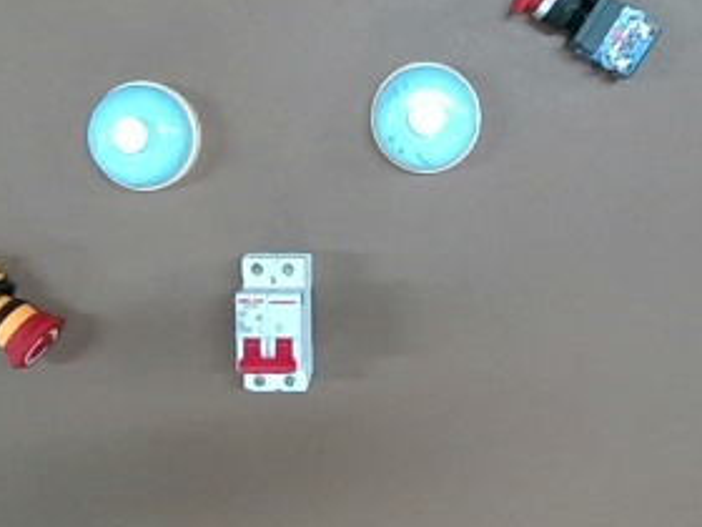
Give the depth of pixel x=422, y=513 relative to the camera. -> 60.4 centimetres
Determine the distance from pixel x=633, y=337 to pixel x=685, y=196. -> 9.0 centimetres
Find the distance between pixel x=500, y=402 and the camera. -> 59.2 centimetres
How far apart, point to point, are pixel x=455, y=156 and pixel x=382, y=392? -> 15.3 centimetres
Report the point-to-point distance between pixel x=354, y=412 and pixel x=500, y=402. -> 8.9 centimetres
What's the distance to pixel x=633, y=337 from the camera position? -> 58.1 centimetres
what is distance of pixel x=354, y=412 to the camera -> 59.9 centimetres
